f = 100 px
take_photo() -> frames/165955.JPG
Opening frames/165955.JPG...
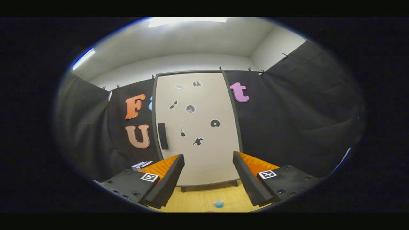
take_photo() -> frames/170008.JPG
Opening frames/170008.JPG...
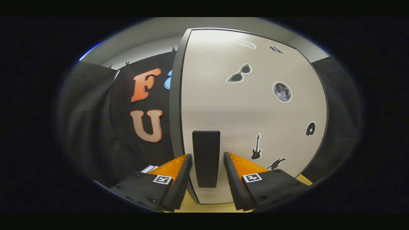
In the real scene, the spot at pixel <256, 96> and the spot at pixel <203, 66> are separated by 87 millimeters, point to point.
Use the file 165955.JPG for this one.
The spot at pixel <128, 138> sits 864 millimeters from the camera.
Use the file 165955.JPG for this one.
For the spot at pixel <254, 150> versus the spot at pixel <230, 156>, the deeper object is the spot at pixel <254, 150>.
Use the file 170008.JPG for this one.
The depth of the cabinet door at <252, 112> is 133 millimeters.
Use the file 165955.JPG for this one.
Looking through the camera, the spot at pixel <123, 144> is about 849 millimeters away.
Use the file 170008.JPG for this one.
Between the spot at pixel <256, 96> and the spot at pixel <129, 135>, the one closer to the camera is the spot at pixel <256, 96>.
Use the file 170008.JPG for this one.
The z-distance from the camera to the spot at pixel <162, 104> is 681 millimeters.
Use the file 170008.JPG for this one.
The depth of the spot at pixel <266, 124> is 135 millimeters.
